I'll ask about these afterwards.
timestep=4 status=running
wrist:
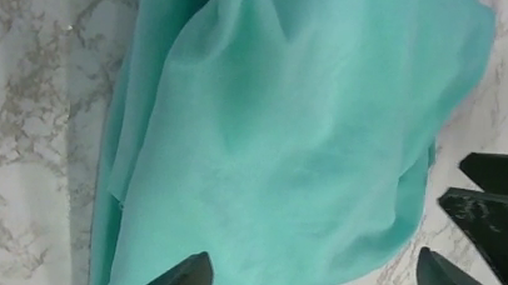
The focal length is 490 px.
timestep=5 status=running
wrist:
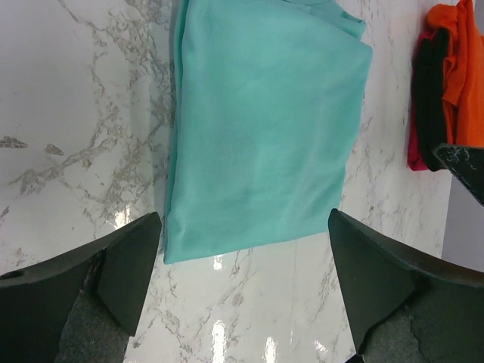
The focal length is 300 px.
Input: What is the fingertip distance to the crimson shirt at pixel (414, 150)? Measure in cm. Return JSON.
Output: {"estimate_cm": 42.3}
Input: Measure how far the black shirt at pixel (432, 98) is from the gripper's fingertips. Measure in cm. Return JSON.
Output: {"estimate_cm": 42.6}
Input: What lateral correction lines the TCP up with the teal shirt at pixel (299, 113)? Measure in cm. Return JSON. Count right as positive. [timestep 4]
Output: {"right_cm": -0.5}
